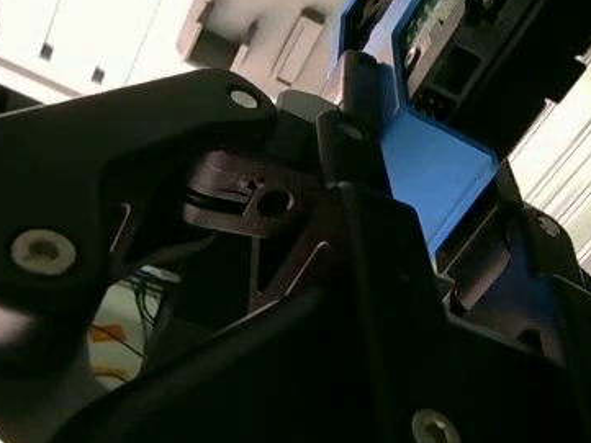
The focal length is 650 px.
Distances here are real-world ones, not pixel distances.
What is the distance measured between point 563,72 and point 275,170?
0.06 meters

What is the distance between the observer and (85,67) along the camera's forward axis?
0.50 meters

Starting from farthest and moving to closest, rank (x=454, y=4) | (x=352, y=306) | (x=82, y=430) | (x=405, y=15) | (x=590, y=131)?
(x=590, y=131)
(x=405, y=15)
(x=454, y=4)
(x=352, y=306)
(x=82, y=430)

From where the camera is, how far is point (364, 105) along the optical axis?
13.5 cm

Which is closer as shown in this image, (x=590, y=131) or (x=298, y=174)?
(x=298, y=174)

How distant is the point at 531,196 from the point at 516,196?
43.1cm

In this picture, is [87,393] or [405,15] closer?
[87,393]

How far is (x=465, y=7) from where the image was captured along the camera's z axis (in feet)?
0.41

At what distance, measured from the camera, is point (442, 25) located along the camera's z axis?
13.5cm

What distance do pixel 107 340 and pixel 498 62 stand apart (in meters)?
1.62

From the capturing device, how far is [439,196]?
13.2 cm

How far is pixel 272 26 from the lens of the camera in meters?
0.46

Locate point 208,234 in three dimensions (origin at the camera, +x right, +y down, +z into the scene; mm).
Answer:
(-14, 2, 110)

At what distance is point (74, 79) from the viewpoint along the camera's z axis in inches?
19.97

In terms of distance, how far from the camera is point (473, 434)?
0.07 metres

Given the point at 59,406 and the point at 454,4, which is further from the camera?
the point at 454,4

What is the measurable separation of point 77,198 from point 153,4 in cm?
42.3

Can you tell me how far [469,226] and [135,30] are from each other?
402mm

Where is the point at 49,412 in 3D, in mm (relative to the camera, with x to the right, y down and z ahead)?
(-25, 20, 72)

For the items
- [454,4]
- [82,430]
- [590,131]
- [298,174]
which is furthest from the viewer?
[590,131]

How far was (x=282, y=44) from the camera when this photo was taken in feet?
1.52

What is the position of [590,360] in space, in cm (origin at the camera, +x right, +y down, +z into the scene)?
(4.1, 1.9, 8.8)
